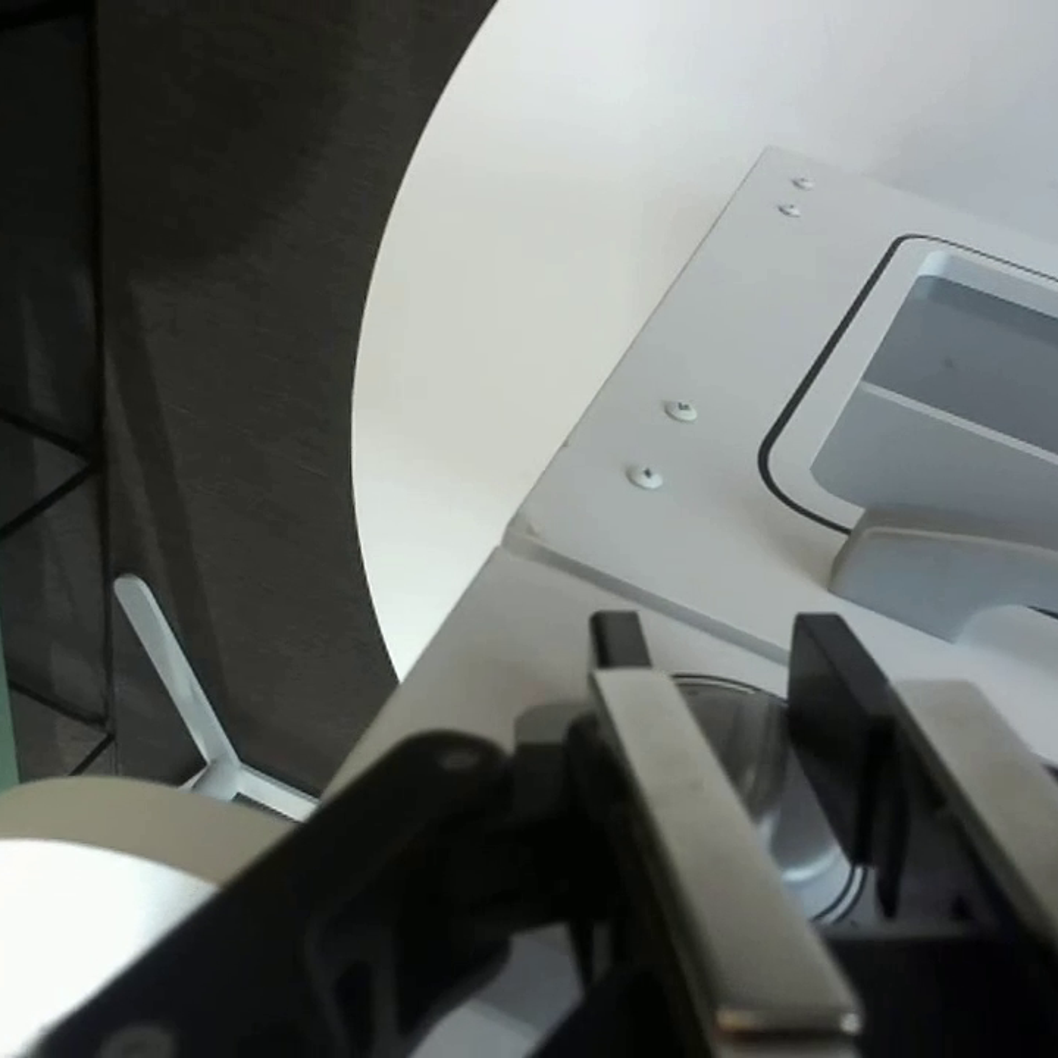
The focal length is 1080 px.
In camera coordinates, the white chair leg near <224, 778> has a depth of 2267 mm.
